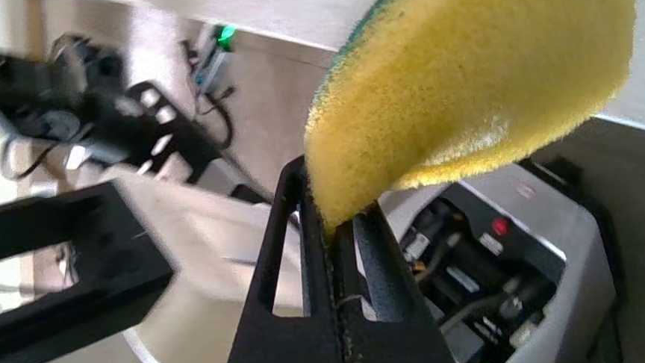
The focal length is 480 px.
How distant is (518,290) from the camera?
1.04 metres

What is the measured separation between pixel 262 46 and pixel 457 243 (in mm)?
1031

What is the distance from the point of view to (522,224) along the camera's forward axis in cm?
93.8

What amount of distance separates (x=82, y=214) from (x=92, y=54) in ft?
7.50

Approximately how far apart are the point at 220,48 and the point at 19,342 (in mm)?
1755

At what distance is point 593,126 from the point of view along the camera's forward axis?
1.08m

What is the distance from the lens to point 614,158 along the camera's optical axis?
42.21 inches

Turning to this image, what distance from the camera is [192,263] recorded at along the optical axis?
287 millimetres

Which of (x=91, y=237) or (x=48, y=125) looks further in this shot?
(x=48, y=125)

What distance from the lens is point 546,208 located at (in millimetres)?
914

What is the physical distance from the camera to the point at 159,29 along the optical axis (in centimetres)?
218.5

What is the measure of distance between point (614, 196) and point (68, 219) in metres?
1.10

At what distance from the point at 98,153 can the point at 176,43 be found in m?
1.64

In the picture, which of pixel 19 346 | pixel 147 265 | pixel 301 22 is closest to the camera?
pixel 19 346

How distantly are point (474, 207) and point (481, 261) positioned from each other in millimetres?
117

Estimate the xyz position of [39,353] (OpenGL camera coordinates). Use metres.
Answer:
(-0.143, -0.087, -0.227)

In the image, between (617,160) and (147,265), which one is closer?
(147,265)

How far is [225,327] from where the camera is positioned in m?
0.29

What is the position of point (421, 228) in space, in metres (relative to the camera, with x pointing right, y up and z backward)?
(0.222, -0.106, -1.123)

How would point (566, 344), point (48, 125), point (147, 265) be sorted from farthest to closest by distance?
point (566, 344) → point (48, 125) → point (147, 265)

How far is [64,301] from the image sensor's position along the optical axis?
8.98 inches

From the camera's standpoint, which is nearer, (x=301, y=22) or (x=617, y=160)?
(x=301, y=22)

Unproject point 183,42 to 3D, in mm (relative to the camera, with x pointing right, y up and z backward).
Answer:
(-611, 609, -2065)
